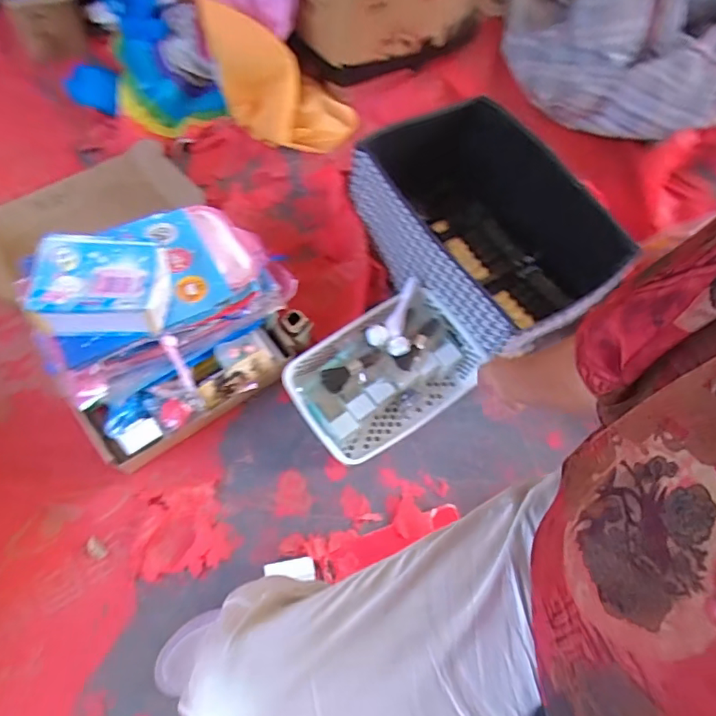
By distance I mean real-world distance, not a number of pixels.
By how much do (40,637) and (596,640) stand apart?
29.61 inches

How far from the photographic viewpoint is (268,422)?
0.84m

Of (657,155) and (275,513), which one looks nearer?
(275,513)

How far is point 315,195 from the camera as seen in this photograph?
1050 mm

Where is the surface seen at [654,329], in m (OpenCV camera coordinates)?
(0.133, -0.012, 0.241)

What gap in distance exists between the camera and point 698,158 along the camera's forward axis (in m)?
1.14

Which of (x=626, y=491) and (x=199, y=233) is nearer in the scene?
(x=626, y=491)

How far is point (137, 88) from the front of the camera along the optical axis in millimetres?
1028

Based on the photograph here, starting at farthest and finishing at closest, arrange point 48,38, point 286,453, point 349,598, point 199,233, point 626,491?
point 48,38 → point 286,453 → point 199,233 → point 349,598 → point 626,491

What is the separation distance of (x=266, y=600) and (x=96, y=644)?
1.599ft

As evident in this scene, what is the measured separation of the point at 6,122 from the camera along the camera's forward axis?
3.378ft

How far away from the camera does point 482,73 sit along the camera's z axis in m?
1.35

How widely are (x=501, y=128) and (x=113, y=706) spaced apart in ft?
3.66

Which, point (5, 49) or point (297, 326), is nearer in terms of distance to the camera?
point (297, 326)

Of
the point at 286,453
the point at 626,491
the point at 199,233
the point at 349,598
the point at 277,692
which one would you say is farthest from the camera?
the point at 286,453

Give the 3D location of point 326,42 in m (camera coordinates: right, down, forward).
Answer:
(-0.066, -0.633, 1.054)

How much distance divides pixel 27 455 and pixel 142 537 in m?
0.23

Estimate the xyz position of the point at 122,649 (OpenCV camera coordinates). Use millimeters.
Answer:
(-331, 410, 686)

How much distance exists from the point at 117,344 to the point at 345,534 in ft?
1.42

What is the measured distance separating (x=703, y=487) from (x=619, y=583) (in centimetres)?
6.0

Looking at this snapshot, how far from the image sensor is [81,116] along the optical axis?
102.7 cm

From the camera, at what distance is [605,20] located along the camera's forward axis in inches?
44.40

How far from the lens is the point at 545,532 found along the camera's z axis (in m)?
0.32
